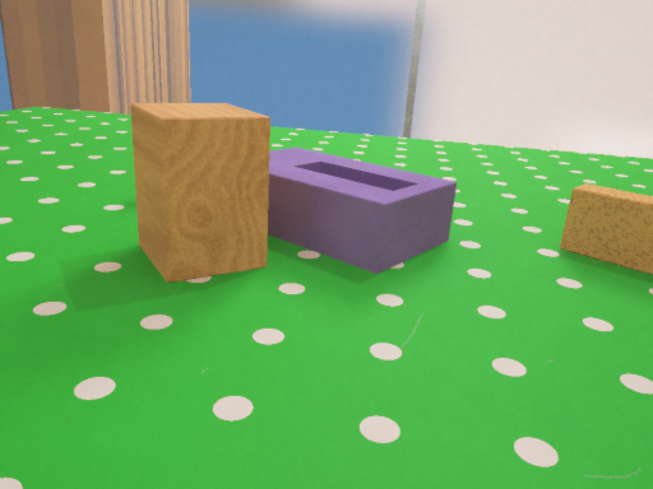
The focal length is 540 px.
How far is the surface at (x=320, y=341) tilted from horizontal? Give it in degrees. 0°
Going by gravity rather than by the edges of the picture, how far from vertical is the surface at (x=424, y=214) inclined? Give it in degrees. 0°
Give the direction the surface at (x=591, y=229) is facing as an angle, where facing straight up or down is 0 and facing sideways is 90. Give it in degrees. 90°
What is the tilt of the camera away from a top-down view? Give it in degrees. 70°
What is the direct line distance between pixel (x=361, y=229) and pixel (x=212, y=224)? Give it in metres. 0.069 m
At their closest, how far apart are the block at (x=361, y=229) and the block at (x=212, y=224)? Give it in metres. 0.017 m
